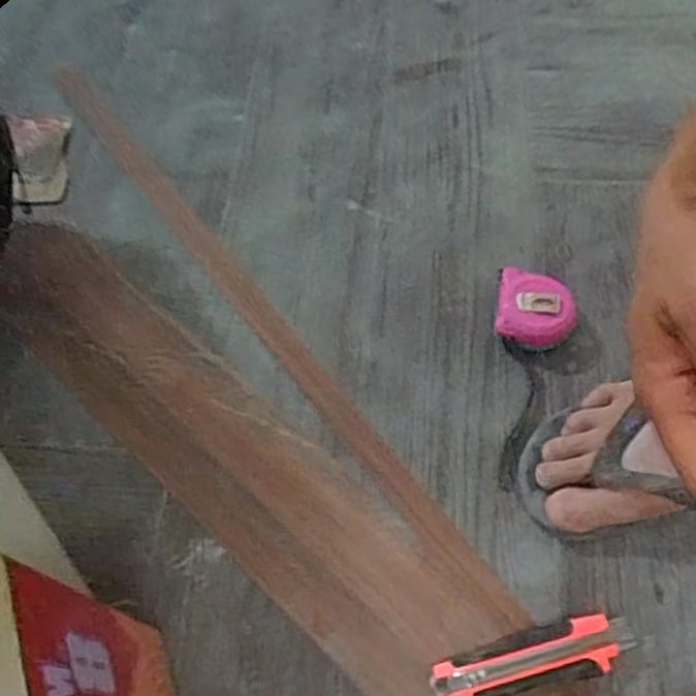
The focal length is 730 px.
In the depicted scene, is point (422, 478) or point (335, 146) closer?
point (422, 478)

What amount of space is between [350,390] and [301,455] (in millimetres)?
72

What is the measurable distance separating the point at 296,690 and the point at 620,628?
0.755ft

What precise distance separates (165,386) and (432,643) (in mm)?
303

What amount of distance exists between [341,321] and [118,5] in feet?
1.77

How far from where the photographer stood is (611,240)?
686 mm

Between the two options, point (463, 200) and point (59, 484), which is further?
point (463, 200)

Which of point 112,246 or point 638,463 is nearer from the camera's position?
point 638,463

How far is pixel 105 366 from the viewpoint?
65.1 centimetres

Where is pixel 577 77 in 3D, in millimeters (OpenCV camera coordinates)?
(249, -292, 796)

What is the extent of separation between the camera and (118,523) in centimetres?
58.4

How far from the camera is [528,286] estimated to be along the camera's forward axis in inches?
24.87

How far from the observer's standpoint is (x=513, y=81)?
0.81 metres

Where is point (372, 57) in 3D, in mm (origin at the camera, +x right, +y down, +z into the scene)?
(28, -334, 845)

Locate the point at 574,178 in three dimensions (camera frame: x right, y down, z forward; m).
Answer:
(0.224, -0.168, 0.727)

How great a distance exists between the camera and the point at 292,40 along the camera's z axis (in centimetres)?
85.8

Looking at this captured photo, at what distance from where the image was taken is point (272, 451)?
0.60 meters

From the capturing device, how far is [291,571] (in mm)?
553

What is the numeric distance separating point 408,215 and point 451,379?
0.596 feet

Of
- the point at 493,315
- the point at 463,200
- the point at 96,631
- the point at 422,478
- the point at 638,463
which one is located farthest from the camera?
the point at 463,200

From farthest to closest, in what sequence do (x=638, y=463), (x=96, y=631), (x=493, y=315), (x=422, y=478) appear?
(x=493, y=315) → (x=422, y=478) → (x=638, y=463) → (x=96, y=631)

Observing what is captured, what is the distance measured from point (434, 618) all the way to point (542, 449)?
0.495 ft

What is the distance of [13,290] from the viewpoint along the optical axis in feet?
2.24
